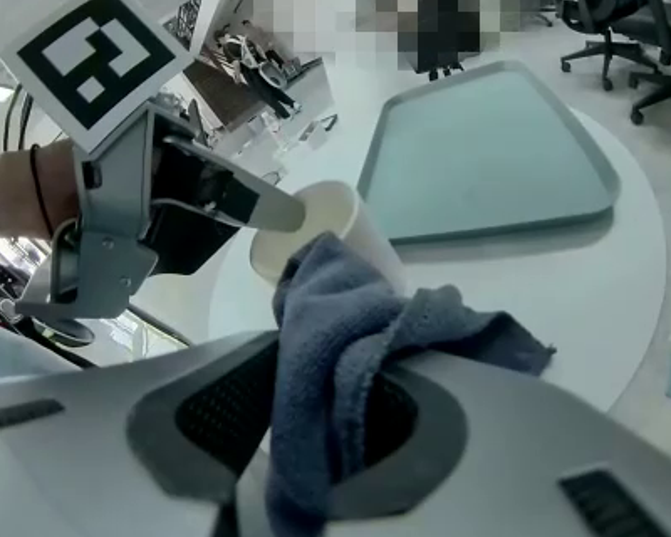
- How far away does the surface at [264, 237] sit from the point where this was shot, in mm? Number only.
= 171
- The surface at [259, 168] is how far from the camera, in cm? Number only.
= 259.7
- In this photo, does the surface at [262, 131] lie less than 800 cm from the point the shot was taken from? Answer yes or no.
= yes
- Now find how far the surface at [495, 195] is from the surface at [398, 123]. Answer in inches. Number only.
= 8.8
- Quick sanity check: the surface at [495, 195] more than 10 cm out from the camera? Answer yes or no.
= yes
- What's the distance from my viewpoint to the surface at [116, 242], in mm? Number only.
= 90
